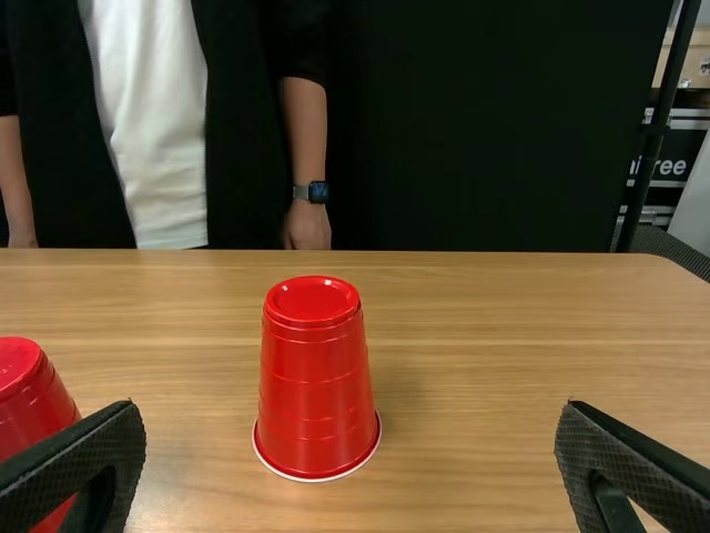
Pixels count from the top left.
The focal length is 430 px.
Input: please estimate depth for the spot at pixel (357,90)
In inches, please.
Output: 28.6 in
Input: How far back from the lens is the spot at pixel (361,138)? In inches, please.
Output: 29.8 in
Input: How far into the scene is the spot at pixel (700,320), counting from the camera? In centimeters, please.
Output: 46.9 cm
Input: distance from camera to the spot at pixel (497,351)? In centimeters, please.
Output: 41.8 cm
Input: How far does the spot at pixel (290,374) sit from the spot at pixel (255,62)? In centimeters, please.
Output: 50.2 cm
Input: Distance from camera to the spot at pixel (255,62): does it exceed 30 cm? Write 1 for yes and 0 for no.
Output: 1
